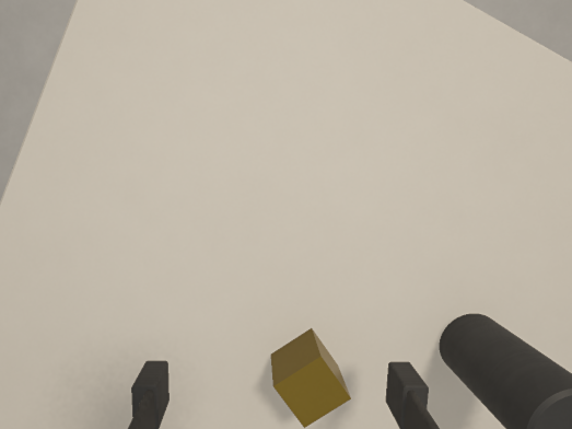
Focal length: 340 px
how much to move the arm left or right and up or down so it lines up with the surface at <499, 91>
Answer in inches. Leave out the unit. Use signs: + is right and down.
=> 4.4, -5.0
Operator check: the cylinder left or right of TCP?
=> right
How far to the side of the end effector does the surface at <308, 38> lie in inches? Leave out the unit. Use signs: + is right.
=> 0.6
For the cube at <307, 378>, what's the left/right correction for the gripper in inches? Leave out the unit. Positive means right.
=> 0.6
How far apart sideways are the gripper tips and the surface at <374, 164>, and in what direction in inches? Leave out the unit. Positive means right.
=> 2.0
